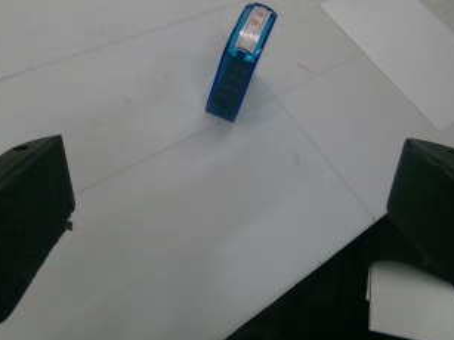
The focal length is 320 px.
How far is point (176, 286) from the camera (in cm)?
16.5
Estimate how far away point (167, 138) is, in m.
0.200
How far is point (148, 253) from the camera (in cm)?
16.9
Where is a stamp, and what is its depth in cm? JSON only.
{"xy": [238, 62], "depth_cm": 17.1}
